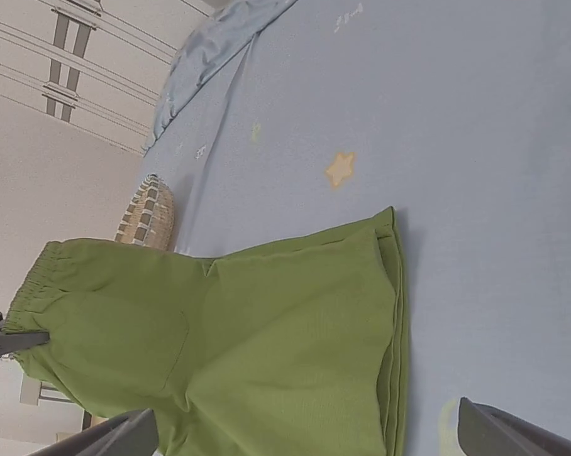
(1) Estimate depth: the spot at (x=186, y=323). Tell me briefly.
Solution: I'd say 381 millimetres.
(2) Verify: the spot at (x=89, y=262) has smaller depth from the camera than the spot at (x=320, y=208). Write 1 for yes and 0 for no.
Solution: 0
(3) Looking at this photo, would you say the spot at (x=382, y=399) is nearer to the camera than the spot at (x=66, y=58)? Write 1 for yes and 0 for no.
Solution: 1
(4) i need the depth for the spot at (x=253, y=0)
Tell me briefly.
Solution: Maybe 651 millimetres.
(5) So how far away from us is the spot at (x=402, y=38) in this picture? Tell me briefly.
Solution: 286 millimetres or so.
